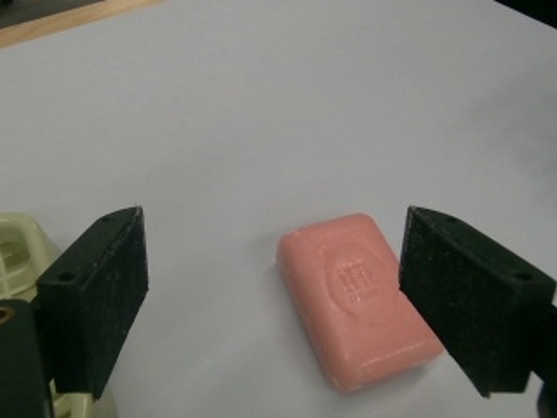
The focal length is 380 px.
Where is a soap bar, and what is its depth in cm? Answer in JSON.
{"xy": [371, 337], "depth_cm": 15.7}
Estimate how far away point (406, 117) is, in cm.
28.0
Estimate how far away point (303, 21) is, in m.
0.357
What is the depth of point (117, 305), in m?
0.080
